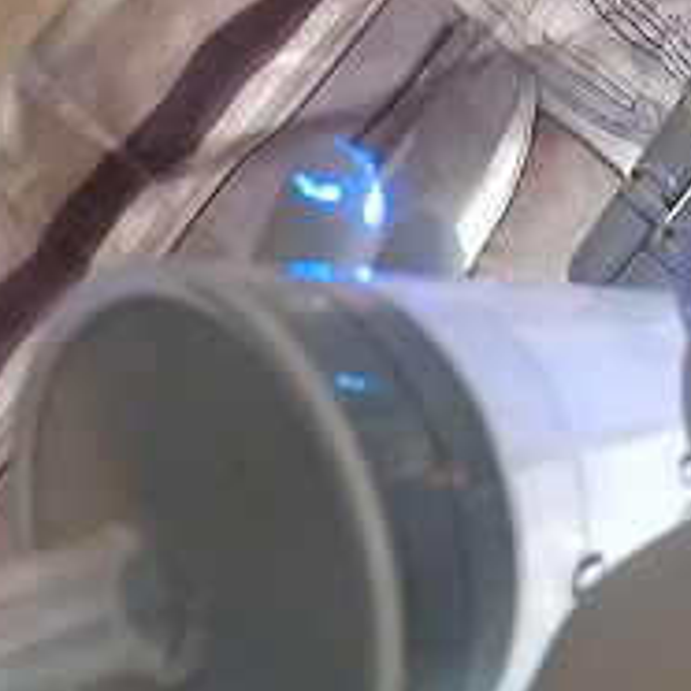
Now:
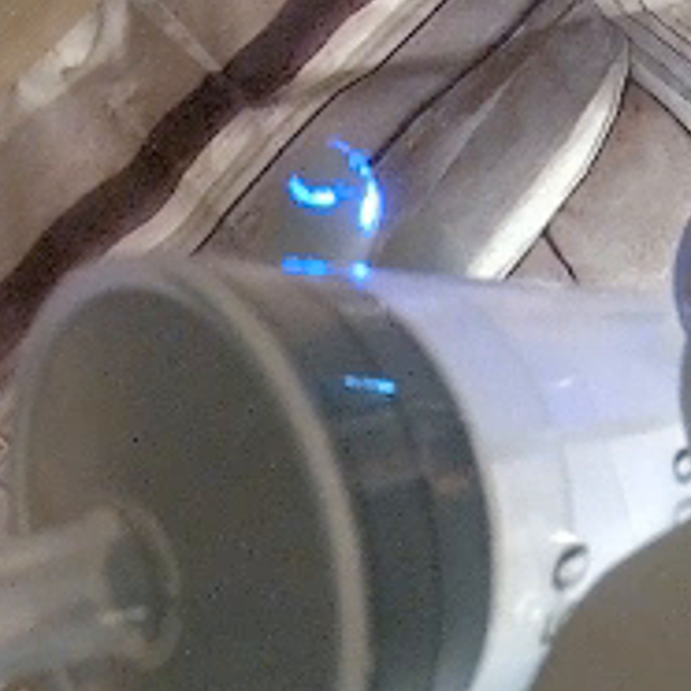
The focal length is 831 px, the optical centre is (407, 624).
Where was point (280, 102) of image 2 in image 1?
[186, 173]
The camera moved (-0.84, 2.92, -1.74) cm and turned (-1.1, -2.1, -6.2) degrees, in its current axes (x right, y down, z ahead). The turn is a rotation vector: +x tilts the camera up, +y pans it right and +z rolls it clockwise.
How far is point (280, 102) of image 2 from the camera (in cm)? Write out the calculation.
In image 1: (186, 173)
Lens distortion: small, but non-square pixels can throw off triangulation
Estimated depth: about 56.8 cm
